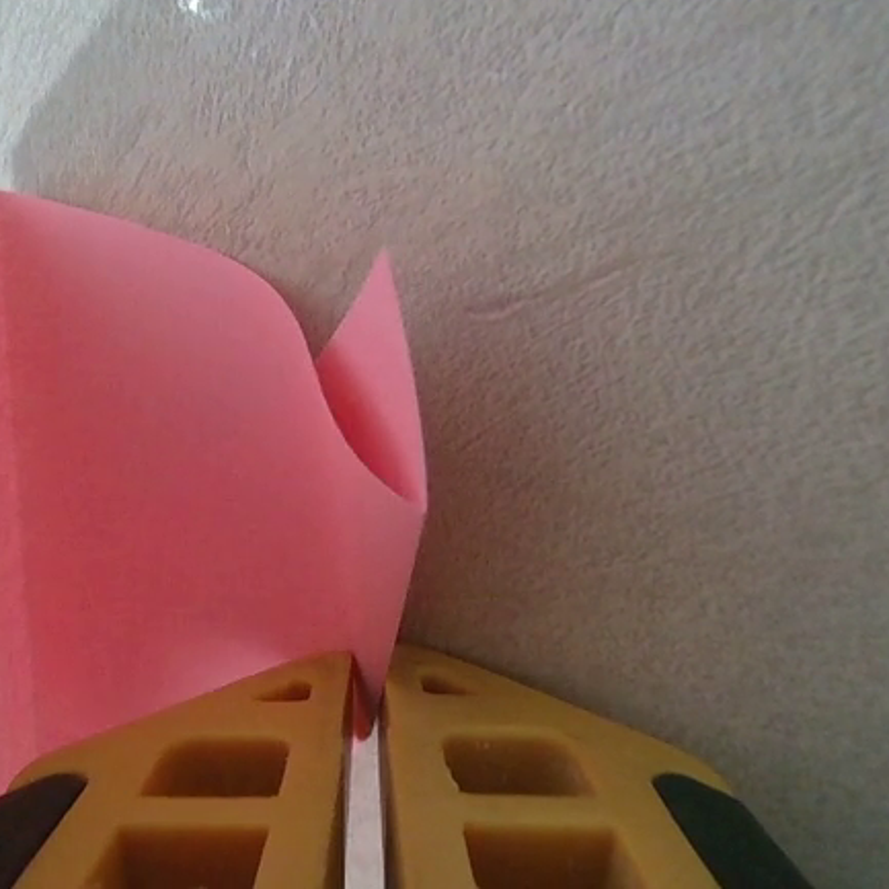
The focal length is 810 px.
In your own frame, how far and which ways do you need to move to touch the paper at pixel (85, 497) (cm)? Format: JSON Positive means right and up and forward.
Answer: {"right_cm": -4.0, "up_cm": 0.9, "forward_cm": 2.4}
